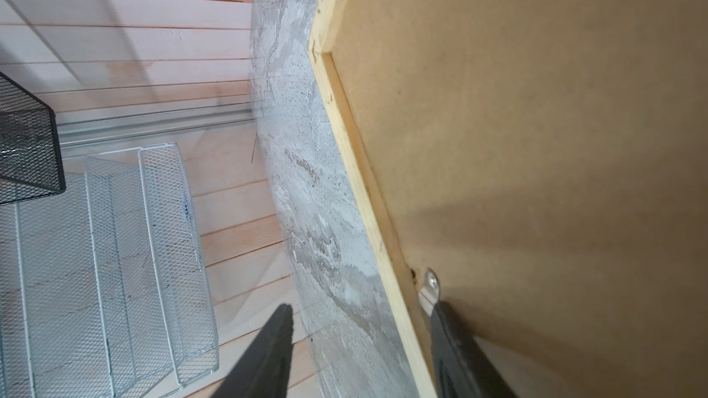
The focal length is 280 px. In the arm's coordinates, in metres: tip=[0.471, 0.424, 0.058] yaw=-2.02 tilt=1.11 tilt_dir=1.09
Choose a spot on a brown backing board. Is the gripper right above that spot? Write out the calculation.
Brown backing board: pixel (552, 96)
Where the gripper would land: (424, 287)
Gap right in the image ~ 0.027 m
Gap up in the image ~ 0.073 m
Image right, in the arm's axes = (cos(yaw), sin(yaw)) = (cos(-2.02), sin(-2.02)) = (-0.434, -0.901)
Image up, in the arm's axes = (-sin(yaw), cos(yaw)) = (0.901, -0.434)
Move = gap right * image right + gap up * image up = 0.027 * (-0.434, -0.901) + 0.073 * (0.901, -0.434) = (0.054, -0.056) m
Target = tip + move = (0.471, 0.424) + (0.054, -0.056) = (0.525, 0.368) m
Distance to move = sqrt(0.054**2 + (-0.056)**2) = 0.078 m
Lined up (within 0.02 m)? 0.078 >= 0.02, so no
